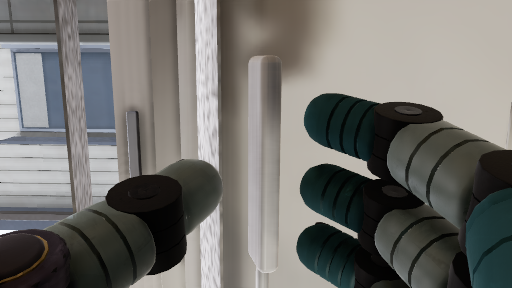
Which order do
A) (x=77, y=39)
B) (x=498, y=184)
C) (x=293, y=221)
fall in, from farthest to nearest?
(x=293, y=221) > (x=77, y=39) > (x=498, y=184)

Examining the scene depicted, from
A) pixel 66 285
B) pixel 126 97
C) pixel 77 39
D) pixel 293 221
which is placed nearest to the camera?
pixel 66 285

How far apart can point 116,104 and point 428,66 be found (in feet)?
0.916

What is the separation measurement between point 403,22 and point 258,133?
6.99 inches

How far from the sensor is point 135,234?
147mm

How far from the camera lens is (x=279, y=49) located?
31.6 cm

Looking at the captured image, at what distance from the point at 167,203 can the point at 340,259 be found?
0.296 ft

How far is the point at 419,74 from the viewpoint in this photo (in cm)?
31.8

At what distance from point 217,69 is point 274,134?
0.189 feet

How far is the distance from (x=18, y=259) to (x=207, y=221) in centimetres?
18.7

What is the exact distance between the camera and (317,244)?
0.202 m

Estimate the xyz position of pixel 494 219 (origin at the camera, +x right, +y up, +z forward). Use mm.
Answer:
(57, -18, 94)

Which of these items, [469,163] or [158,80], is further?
[158,80]

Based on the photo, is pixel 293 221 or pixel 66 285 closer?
pixel 66 285

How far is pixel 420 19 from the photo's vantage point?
1.014 ft

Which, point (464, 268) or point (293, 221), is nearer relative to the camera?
point (464, 268)

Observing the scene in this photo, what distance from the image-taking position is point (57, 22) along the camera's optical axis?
23.0cm

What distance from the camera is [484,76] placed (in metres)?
0.317

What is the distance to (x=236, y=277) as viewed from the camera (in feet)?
1.175

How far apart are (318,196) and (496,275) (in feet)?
0.353

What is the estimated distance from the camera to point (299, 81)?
1.053ft

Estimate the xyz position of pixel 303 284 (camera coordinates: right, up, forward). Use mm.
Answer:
(43, -127, 358)

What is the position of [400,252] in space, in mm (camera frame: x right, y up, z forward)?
(54, -41, 148)
